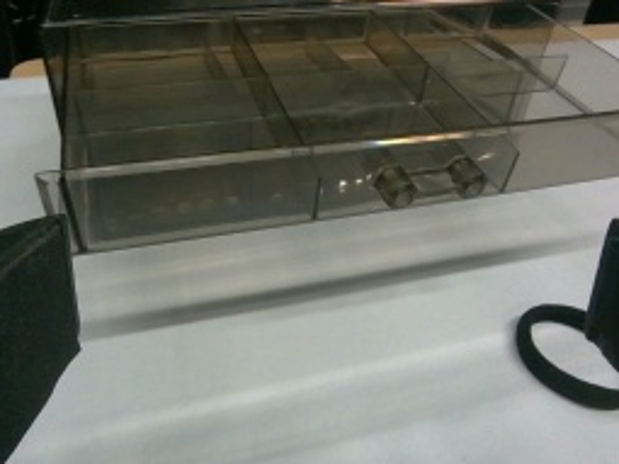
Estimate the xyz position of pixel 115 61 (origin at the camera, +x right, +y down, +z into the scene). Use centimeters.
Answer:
(-8.0, -7.0, 21.2)

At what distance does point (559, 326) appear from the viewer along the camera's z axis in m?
0.233

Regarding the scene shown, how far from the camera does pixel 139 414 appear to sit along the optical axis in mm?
186

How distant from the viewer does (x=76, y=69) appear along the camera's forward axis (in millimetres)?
205

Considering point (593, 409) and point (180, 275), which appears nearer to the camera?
point (593, 409)

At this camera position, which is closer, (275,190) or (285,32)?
(275,190)

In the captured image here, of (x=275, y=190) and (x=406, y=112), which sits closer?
(x=275, y=190)

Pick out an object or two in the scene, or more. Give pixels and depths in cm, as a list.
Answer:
- small two-knob handle (430, 180): 17.0 cm

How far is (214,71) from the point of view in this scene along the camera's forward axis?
22.8 centimetres

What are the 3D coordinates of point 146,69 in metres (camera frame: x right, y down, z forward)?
(-0.069, -0.069, 0.218)

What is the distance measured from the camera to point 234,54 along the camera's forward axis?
0.225 m

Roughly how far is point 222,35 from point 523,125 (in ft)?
0.407

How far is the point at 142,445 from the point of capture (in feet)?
0.582

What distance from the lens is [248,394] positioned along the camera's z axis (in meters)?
0.196

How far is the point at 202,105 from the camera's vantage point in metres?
0.216

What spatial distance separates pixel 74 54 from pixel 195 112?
5.2 centimetres

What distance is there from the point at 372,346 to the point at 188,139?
0.363ft

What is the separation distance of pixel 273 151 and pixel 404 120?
0.098m
